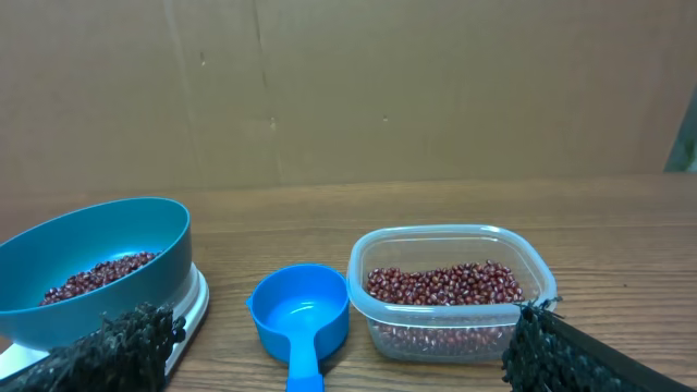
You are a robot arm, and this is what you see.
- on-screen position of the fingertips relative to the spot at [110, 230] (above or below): below
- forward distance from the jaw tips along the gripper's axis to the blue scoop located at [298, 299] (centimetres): 20.3
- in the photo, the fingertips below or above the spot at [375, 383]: above
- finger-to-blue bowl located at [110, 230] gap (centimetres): 37.7
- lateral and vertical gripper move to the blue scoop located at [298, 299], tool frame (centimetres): 4.8 left, 17.0 down
